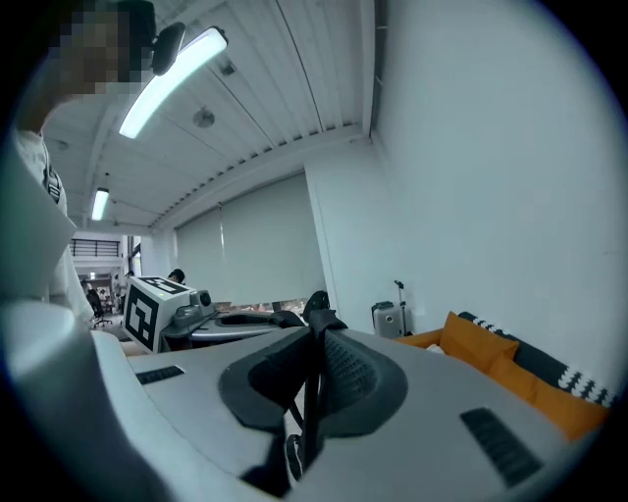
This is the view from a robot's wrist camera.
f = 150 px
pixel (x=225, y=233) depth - 2.8 meters.
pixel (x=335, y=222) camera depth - 2.0 meters.
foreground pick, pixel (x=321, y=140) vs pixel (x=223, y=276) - Pixel (x=321, y=140).
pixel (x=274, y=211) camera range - 2.5 meters.
